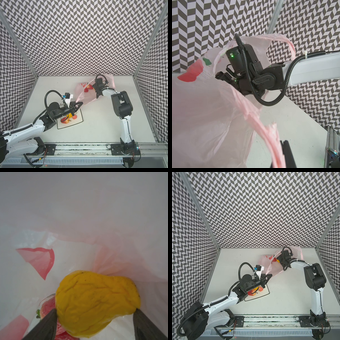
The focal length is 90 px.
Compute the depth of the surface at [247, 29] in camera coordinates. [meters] Roughly 0.610 meters from the viewpoint.
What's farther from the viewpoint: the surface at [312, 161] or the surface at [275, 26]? My answer is the surface at [275, 26].
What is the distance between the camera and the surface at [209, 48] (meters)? Around 0.538 meters.
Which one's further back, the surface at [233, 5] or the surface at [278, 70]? the surface at [233, 5]
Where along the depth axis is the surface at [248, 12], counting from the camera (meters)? I'd estimate 0.556 meters.
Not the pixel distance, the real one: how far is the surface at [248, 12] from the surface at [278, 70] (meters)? Estimated: 0.479 meters.
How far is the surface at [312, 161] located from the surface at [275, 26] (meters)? Roughly 0.788 meters.
